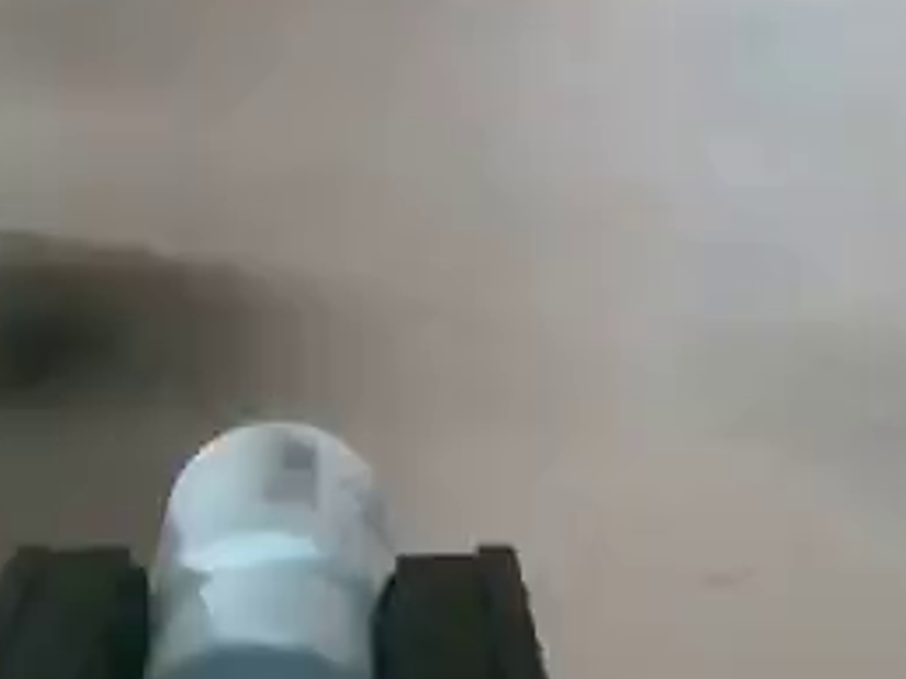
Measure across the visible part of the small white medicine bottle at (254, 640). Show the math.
Actual size ≈ 2.1 cm
Opposite edges: (151, 632), (371, 651)
Size in pixels = √((371 − 151)² + (651 − 632)²) = 221 px
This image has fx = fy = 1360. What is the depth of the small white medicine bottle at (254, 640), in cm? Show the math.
Distance = focal length × actual size / size in pixels = 1360 × 2.1 / 221 = 12.9 cm
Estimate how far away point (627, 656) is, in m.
0.335
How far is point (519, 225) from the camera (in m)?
0.319
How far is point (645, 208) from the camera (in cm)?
31.7
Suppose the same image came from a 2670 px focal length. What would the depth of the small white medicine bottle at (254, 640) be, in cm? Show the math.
Distance = focal length × actual size / size in pixels = 2670 × 2.1 / 221 = 25.4 cm
